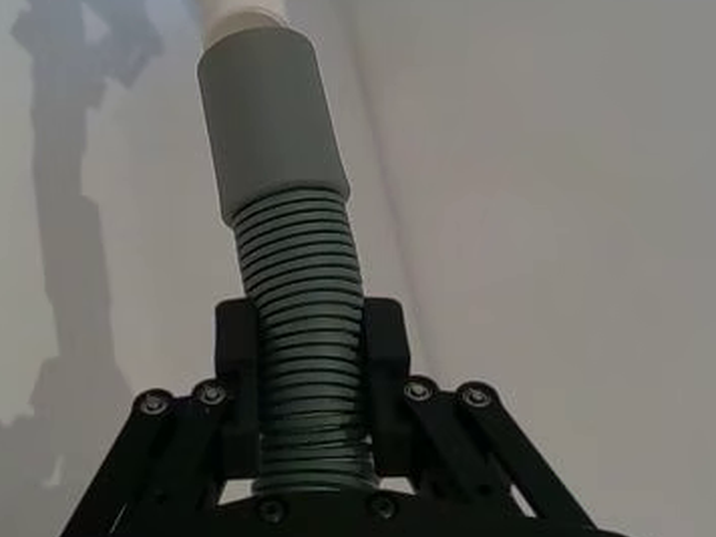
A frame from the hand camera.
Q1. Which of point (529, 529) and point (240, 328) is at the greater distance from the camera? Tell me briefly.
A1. Point (240, 328), by depth.

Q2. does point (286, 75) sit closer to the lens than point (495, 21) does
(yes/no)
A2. yes

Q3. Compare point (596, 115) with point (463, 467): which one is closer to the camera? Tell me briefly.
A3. Point (463, 467), by the look of it.

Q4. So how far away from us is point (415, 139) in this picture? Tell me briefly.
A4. That's 87.1 centimetres.

